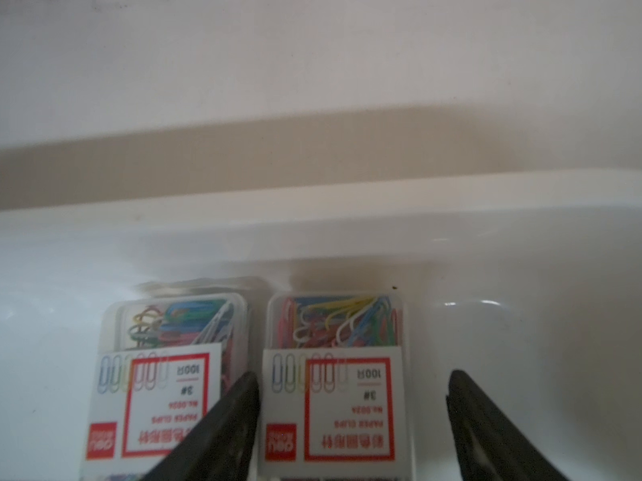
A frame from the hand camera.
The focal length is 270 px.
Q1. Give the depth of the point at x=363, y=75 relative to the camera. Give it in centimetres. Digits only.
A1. 14.8

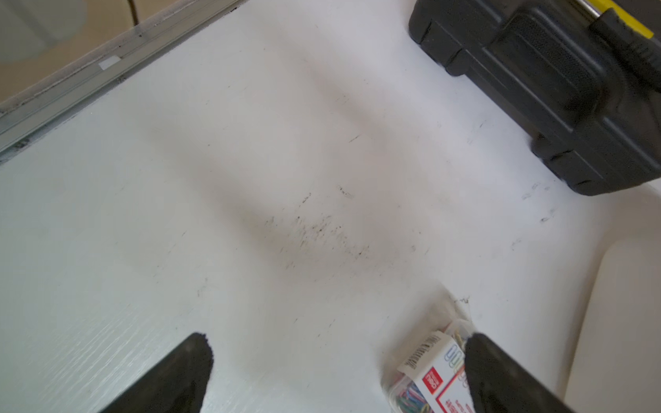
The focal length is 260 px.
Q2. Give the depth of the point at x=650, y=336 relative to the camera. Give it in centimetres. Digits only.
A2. 15.9

